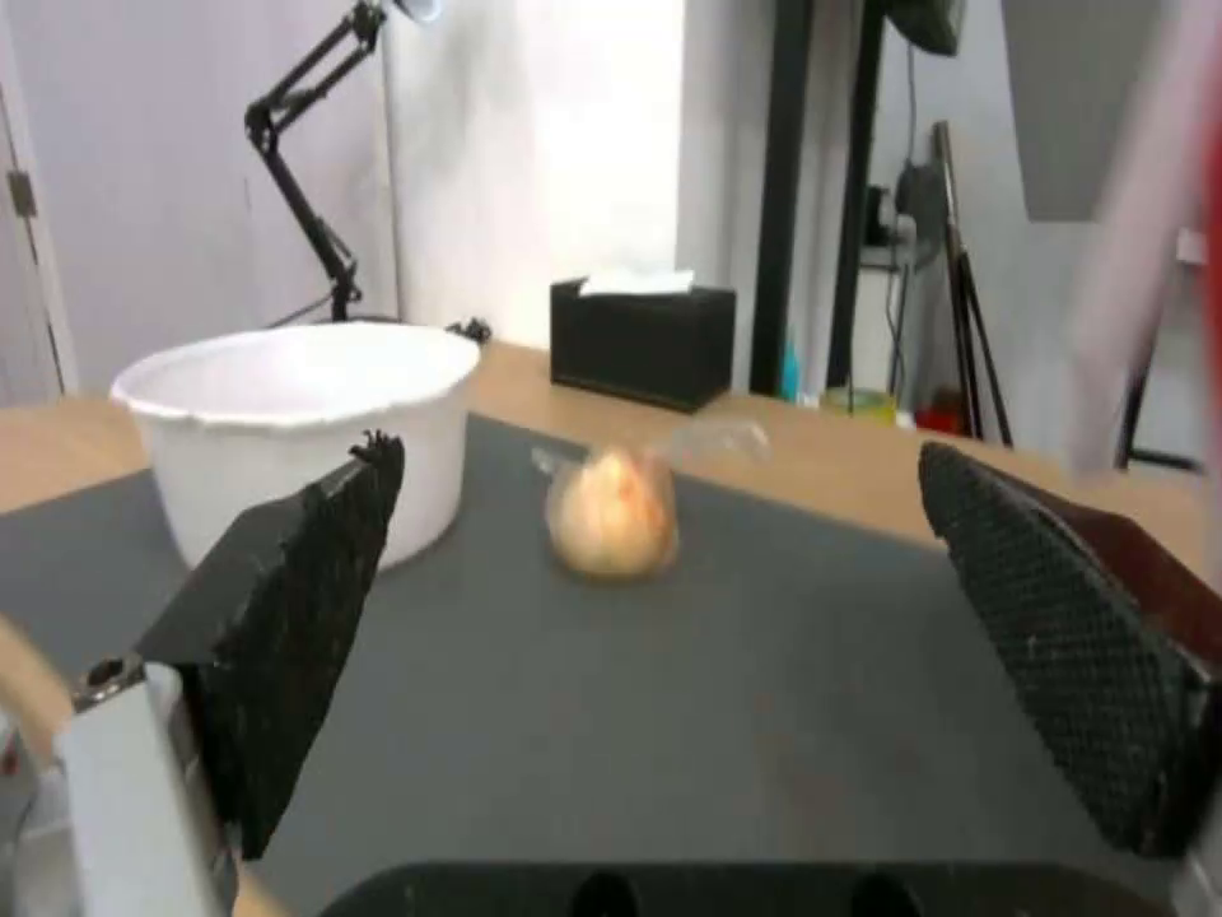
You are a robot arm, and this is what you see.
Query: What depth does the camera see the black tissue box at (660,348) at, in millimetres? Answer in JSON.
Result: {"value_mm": 719}
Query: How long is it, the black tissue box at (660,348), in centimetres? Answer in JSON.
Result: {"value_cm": 22.9}
